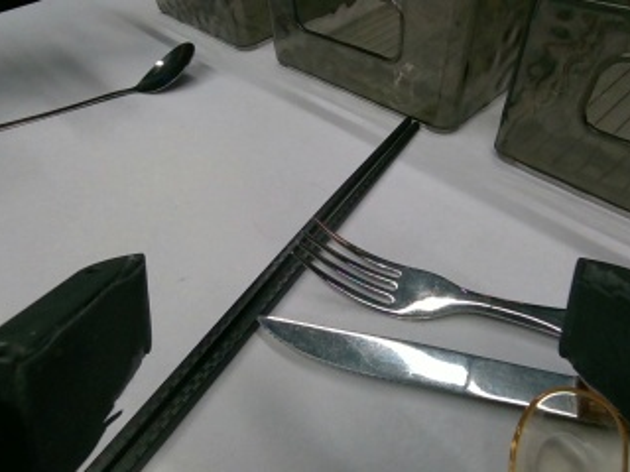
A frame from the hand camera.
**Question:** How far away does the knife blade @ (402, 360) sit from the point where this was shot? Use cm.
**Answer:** Estimated at 14.6 cm.

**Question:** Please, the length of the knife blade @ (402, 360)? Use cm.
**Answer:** About 9.2 cm.

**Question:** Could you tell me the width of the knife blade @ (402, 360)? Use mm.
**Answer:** Roughly 14 mm.

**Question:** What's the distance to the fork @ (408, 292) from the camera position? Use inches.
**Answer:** Roughly 6.5 in.

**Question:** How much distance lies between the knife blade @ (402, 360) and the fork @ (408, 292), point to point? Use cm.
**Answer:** Approximately 2.9 cm.

